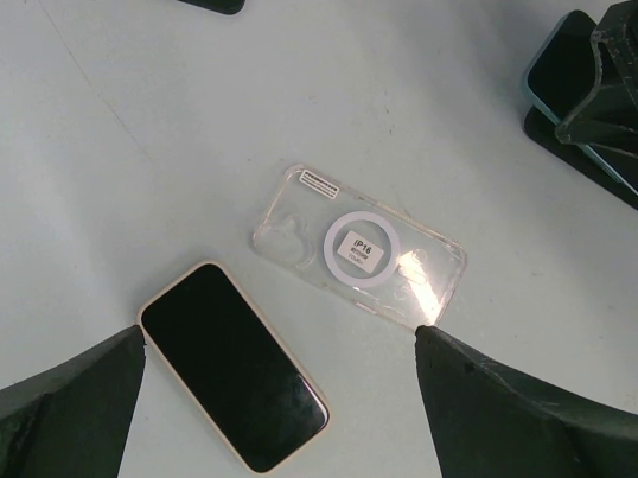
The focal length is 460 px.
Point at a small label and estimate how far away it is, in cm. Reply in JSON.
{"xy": [357, 248], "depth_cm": 34.0}
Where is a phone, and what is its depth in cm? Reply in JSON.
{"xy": [254, 393], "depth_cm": 32.9}
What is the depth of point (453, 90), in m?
0.36
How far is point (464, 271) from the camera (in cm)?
35.0
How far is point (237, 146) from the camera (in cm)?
34.9
